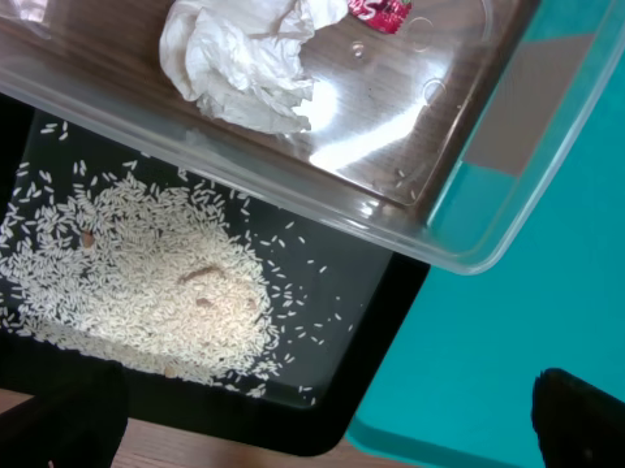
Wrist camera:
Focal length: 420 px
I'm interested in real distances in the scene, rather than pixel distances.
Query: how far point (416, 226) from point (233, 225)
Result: Approx. 12.2 cm
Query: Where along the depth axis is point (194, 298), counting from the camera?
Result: Approx. 29.5 cm
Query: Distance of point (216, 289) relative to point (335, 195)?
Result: Approx. 10.4 cm
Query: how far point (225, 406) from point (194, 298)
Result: Approx. 9.3 cm
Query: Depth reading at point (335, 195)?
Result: Approx. 28.1 cm
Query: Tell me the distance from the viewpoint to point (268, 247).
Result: Approx. 29.8 cm
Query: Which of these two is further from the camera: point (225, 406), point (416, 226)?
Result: Point (225, 406)
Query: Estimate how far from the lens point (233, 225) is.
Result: Approx. 29.1 cm
